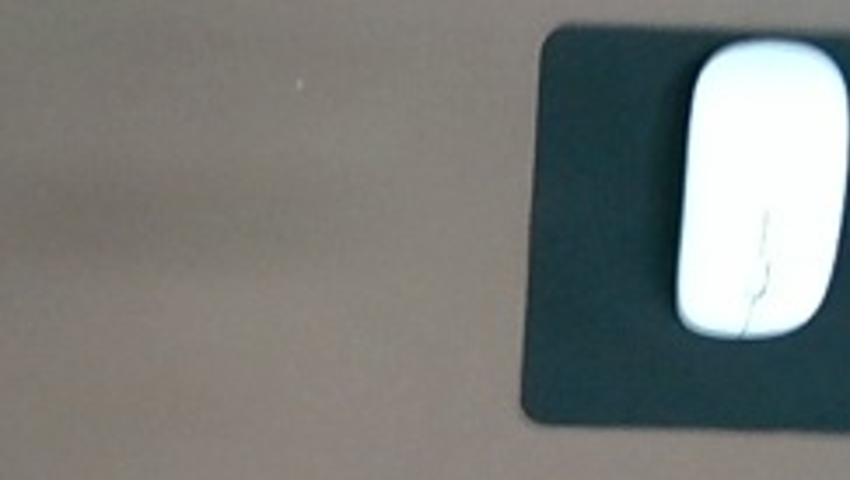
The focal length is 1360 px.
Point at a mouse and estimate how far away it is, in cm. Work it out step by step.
Position in the image: (771, 113)
Edge pixels: (753, 337), (776, 40)
Apparent size = sqrt((776 - 753)^2 + (337 - 40)^2) = 298 px
Real size: about 11.6 cm
Distance = focal length * real size / apparent size = 1360 * 11.6 / 298 = 52.9 cm
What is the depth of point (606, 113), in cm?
51.2
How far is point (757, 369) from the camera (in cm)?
54.5
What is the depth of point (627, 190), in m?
0.522
